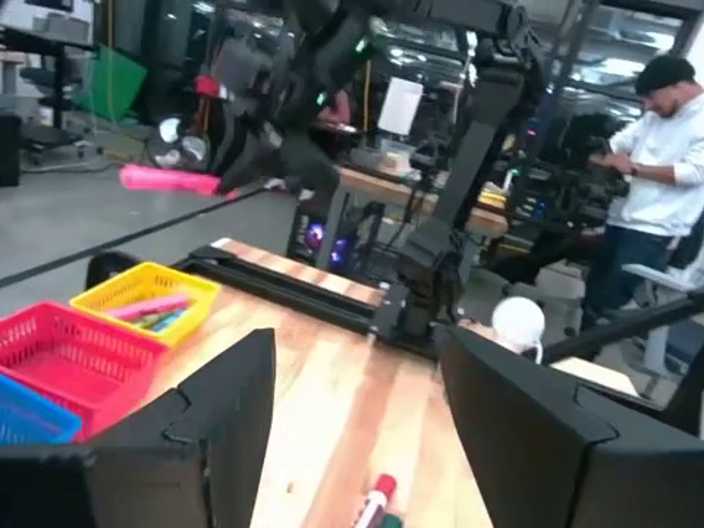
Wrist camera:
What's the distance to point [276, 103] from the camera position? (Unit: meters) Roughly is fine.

0.4m.

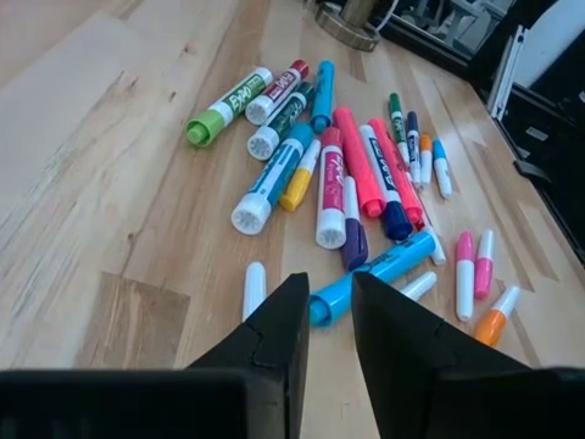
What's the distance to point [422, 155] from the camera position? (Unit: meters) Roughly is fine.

0.4m.

